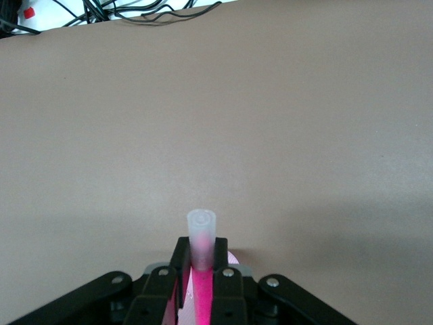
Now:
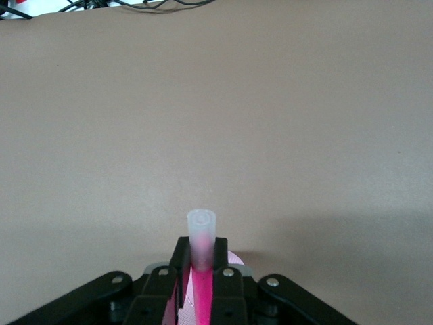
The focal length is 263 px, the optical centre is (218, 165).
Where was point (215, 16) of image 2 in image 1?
[209, 27]
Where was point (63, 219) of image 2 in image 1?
[74, 219]
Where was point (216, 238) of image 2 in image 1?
on the gripper
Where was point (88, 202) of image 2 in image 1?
[96, 204]
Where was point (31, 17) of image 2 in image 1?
[38, 33]
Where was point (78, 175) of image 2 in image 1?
[86, 180]
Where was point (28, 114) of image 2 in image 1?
[39, 123]
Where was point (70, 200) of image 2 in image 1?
[79, 202]
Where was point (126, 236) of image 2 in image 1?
[131, 235]
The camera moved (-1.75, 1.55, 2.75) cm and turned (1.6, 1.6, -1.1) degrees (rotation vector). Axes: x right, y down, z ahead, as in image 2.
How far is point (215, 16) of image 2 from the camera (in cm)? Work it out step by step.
In image 1: (209, 27)
Lens distortion: small
With the camera's turn undone = (209, 27) rotated by (-1.6, -1.6, 1.1) degrees = (204, 36)
Shift in y = 36 - 16 = 20 px
Pixels from centre = 36 - 165 = -129 px
Depth = (focal length * move down - pixels from centre * move ahead) / shift = (263 * 1.55 - (-129) * 2.75) / 20 = (407.65 - (-354.75)) / 20 = 762.4 / 20 = 38.1 cm
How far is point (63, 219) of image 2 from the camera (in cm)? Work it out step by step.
In image 1: (74, 219)
Lens distortion: small
With the camera's turn undone = (74, 219) rotated by (-1.6, -1.6, 1.1) degrees = (62, 225)
Shift in y = 225 - 219 = 6 px, too small to triangulate
Estimated depth ~ 35.9 cm
